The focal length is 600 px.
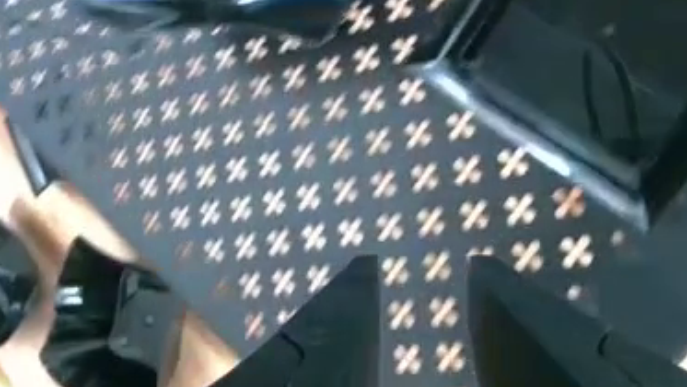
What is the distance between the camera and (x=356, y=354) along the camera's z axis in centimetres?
7.1

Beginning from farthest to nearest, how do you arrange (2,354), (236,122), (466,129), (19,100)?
(2,354) → (19,100) → (236,122) → (466,129)

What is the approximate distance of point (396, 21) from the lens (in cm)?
15.6

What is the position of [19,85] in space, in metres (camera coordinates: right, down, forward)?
(-0.115, -0.039, 0.217)

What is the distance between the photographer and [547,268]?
0.448 ft

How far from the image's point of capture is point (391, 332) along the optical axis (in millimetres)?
153

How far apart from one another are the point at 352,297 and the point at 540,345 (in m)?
0.027

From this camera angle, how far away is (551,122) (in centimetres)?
13.4

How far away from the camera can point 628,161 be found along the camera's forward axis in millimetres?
127

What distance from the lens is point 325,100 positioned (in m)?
0.164

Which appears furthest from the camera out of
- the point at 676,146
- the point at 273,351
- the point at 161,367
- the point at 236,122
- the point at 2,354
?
the point at 2,354

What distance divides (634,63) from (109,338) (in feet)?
1.088

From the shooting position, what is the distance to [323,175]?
16.2cm

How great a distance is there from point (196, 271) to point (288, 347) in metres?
0.116

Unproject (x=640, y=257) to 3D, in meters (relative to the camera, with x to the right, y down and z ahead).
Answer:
(0.065, 0.014, 0.127)

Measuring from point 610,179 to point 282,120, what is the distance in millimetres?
88

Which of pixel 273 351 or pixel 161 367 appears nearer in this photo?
pixel 273 351

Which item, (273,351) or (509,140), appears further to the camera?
(509,140)

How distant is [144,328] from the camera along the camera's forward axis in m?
0.360

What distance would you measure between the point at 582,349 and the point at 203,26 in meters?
0.150

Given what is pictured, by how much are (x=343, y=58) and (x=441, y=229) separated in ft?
0.177

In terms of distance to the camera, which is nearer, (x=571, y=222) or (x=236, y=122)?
(x=571, y=222)

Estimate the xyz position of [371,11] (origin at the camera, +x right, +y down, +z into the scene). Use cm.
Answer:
(0.8, -4.9, 15.9)
